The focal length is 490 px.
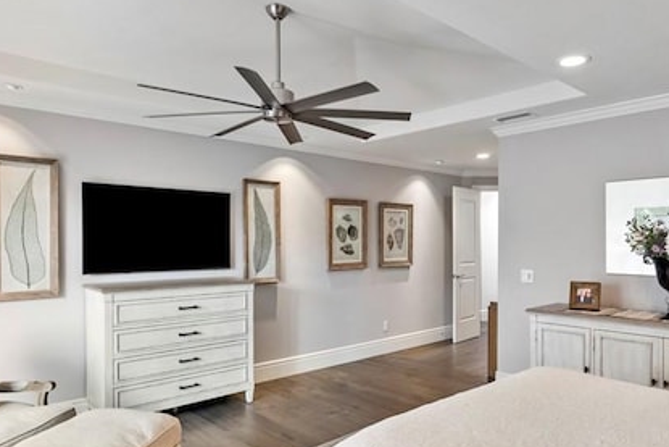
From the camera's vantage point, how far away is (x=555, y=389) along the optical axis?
2.15 m

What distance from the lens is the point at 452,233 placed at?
671 centimetres

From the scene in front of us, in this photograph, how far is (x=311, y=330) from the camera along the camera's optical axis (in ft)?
17.7

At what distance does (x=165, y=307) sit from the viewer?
13.2ft

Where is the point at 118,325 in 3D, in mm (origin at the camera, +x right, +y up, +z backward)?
(-1615, -764, -3814)

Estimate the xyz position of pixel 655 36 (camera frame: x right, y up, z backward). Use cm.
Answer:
(165, 96, -238)

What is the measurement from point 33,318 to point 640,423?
13.0 feet

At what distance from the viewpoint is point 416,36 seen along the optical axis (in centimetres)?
329

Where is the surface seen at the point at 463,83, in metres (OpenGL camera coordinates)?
(1.04, 1.12, -3.82)

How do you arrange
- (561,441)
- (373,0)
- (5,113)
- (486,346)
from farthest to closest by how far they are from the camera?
(486,346) > (5,113) > (373,0) > (561,441)

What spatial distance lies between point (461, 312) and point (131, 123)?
184 inches

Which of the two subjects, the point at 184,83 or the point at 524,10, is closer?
the point at 524,10

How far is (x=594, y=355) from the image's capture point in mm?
3350

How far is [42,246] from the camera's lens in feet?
12.6

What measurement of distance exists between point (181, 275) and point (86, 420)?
2018mm

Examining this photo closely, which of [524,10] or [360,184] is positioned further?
[360,184]

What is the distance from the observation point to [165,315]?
4.02 metres

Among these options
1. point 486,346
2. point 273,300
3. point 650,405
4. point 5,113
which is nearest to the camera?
point 650,405

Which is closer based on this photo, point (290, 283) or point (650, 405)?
point (650, 405)

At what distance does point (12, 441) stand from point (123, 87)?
244cm

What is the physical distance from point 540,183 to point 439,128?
103cm

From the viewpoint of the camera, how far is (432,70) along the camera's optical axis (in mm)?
3744

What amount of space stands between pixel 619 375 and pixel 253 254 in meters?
3.35
